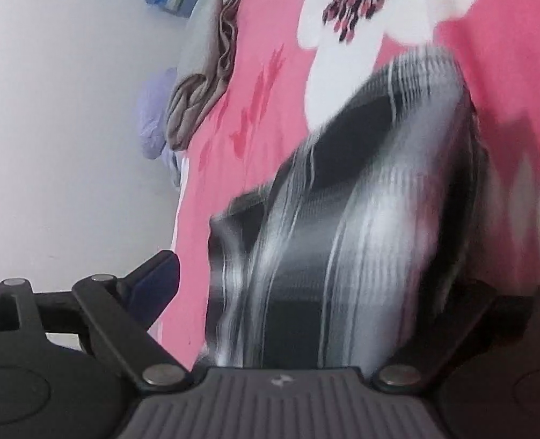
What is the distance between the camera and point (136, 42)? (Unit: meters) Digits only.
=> 1.52
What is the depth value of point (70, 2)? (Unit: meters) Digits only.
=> 1.40
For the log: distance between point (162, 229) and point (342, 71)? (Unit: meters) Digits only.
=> 1.36
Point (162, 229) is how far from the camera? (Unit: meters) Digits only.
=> 1.47
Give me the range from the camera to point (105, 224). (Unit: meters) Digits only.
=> 1.38
